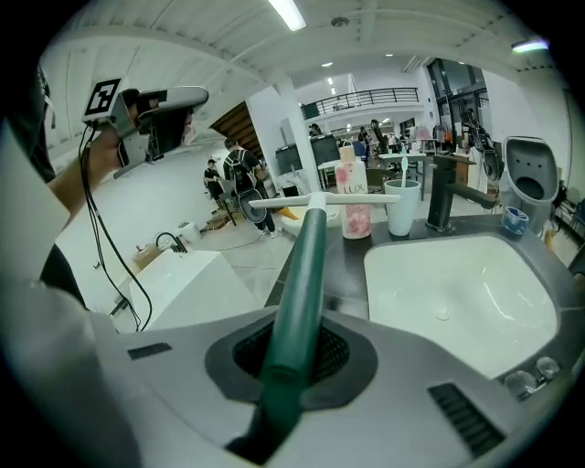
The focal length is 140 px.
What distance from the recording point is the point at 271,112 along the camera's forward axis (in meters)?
2.754

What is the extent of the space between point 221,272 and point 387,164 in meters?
2.649

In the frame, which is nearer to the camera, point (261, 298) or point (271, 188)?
point (261, 298)

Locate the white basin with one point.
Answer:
[457, 302]

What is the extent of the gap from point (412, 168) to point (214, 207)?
580.2 centimetres

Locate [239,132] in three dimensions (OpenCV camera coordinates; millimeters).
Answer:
(-1564, -2989, 3254)

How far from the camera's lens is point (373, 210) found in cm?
202.2

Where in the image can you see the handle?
(306, 260)

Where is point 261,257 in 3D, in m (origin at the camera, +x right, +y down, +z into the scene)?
(-0.451, 0.292, 1.864)

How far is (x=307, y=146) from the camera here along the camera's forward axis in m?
2.292

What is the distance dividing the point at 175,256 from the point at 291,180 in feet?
6.625

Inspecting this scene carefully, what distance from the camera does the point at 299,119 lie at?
2.031m

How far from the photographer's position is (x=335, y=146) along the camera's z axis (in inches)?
93.10

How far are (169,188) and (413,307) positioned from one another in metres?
5.046

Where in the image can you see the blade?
(322, 198)

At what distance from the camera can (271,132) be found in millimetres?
2877

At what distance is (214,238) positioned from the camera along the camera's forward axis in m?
3.096

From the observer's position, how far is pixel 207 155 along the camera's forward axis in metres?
4.051

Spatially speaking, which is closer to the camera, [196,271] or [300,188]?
[196,271]

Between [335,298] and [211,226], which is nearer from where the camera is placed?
[335,298]
